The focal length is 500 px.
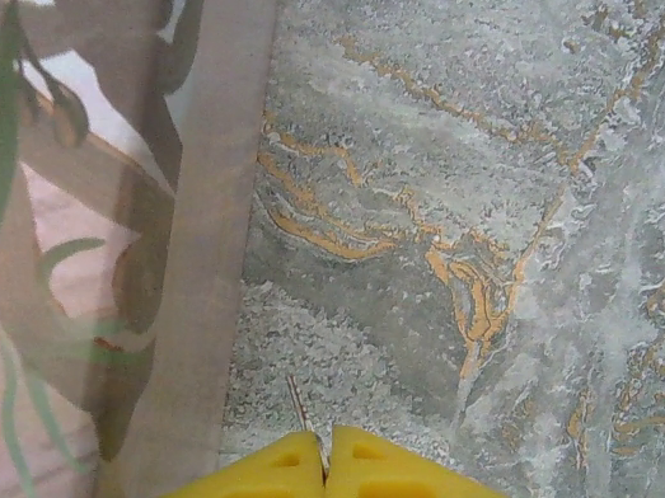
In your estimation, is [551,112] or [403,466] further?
[551,112]

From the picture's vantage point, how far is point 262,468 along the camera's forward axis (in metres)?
0.075

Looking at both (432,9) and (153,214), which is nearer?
(153,214)

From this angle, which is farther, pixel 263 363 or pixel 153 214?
pixel 263 363

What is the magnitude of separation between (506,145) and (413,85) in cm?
3.1

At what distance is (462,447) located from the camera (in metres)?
0.132

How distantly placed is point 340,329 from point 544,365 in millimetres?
56

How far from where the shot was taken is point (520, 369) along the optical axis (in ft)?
0.440

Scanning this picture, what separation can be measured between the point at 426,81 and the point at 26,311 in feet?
0.396

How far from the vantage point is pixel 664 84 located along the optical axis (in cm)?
14.2

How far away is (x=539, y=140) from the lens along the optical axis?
5.52 inches

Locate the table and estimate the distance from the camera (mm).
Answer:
(482, 219), 138 mm

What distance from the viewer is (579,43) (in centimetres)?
14.3

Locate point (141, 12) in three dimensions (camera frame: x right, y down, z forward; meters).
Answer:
(-0.023, -0.028, 0.059)

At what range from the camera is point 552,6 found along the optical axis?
14.4cm

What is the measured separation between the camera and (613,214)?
13.8cm

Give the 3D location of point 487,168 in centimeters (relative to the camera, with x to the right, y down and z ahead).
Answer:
(4.3, -2.2, 13.9)
